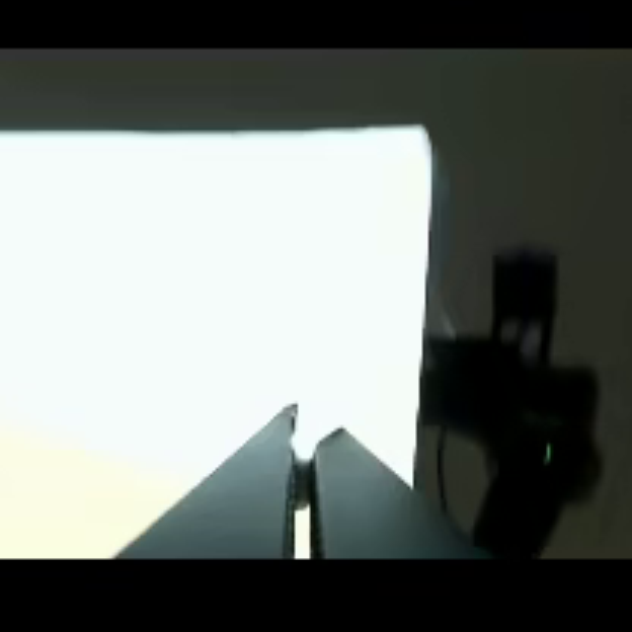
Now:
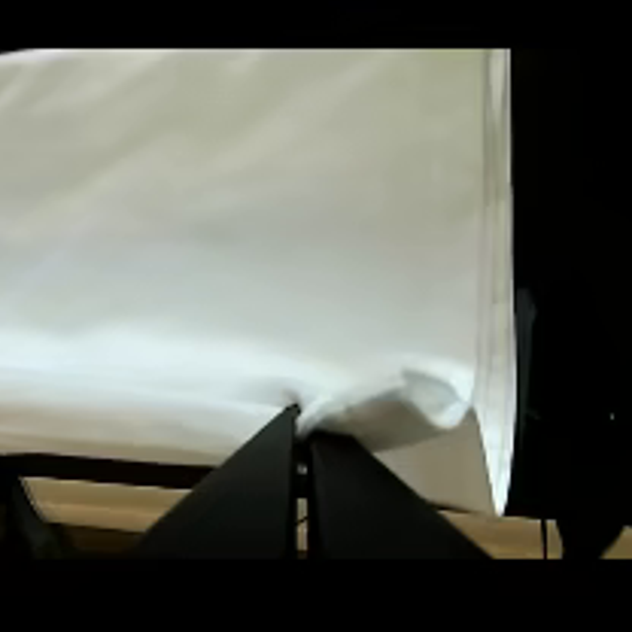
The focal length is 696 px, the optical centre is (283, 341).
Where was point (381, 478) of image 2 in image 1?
on the gripper
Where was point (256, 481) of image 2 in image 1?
on the gripper
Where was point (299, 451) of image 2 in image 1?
on the gripper
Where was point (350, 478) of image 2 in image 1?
on the gripper
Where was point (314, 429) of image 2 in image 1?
on the gripper
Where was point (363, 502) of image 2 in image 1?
on the gripper
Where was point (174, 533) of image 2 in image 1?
on the gripper
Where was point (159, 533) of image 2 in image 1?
on the gripper
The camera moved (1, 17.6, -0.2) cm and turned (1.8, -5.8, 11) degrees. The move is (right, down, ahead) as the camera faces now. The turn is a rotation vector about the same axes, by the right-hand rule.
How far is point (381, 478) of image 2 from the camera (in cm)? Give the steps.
Same point in image 1: it moves with the camera, so can't triangulate
Depth by eye: about 12.4 cm
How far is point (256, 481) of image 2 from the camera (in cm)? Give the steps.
Same point in image 1: it moves with the camera, so can't triangulate
Depth by eye: about 12.3 cm
